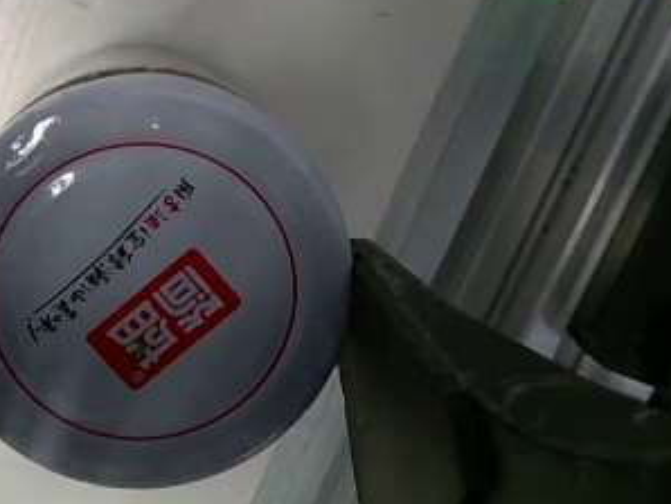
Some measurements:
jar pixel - (140, 302)
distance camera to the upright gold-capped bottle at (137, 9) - not in this picture
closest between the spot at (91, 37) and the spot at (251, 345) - the spot at (251, 345)
